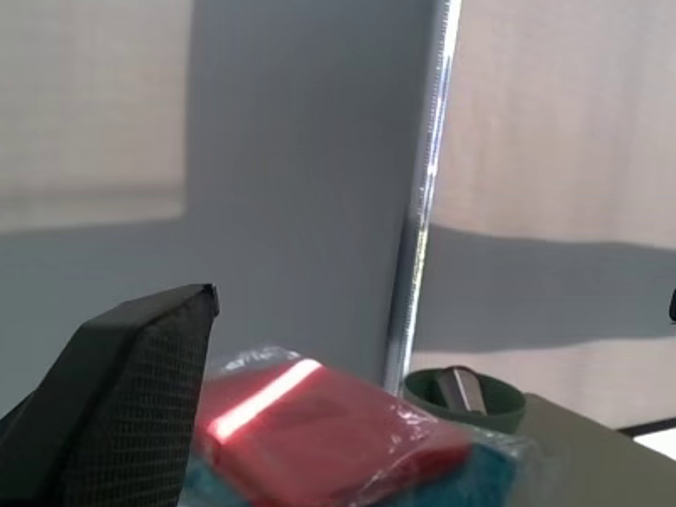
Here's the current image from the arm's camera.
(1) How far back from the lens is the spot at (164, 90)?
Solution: 71.1 cm
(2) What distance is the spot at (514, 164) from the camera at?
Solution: 95.2 cm
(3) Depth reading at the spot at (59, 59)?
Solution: 65.9 cm
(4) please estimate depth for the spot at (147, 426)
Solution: 7.6 cm
